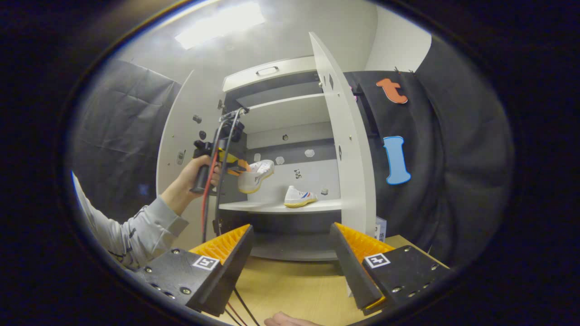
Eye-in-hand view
Relative to the camera, the spot at pixel (389, 189) sits at a depth of 26.6 inches.
By my estimate, the spot at pixel (311, 64) is 20.2 inches from the camera.
The spot at pixel (327, 62) and the spot at pixel (389, 189) sit about 30.1 inches from each other.
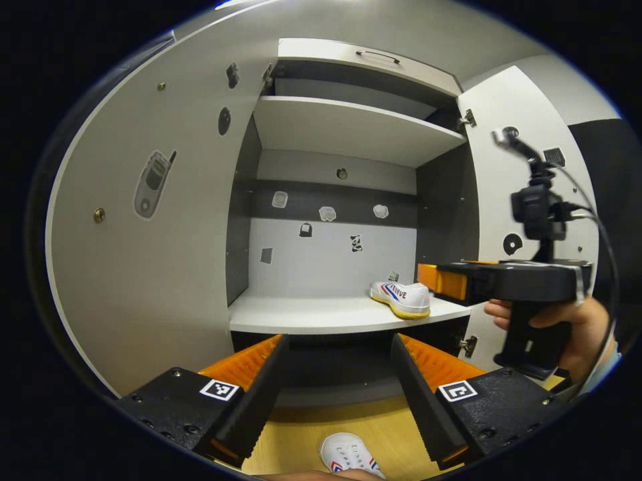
Relative to the camera, the spot at pixel (332, 320) sits at a depth of 12.7 inches.
By my estimate, the spot at pixel (166, 261) is 5.1 inches from the camera.
The spot at pixel (511, 251) and the spot at pixel (368, 313) sit about 11.3 inches from each other.
